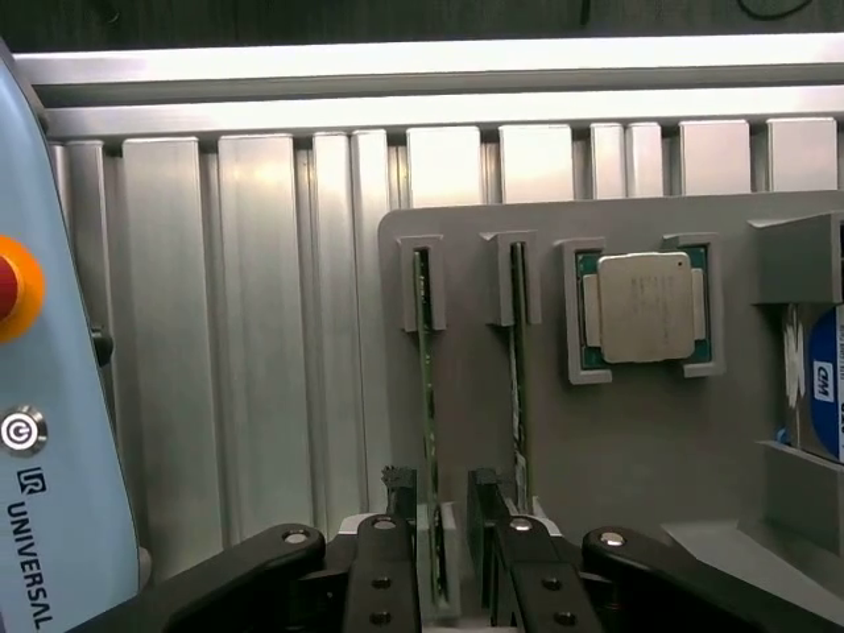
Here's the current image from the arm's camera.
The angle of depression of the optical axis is 88°.
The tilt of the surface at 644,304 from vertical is 90°.
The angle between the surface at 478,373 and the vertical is 89°.
